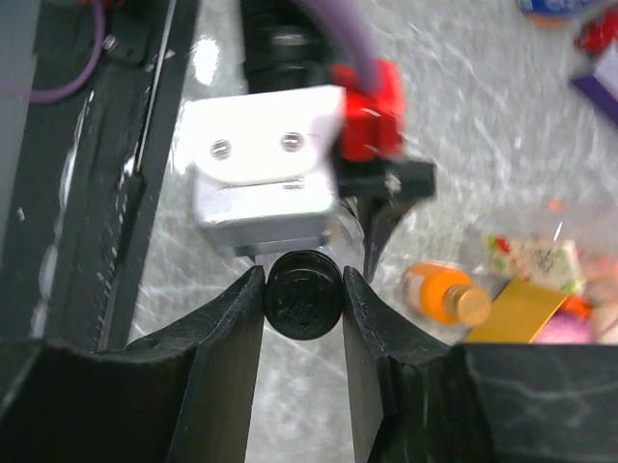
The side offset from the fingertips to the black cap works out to 1 millimetre to the right.
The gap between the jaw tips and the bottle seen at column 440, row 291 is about 292 millimetres.
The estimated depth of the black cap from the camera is 134 millimetres.
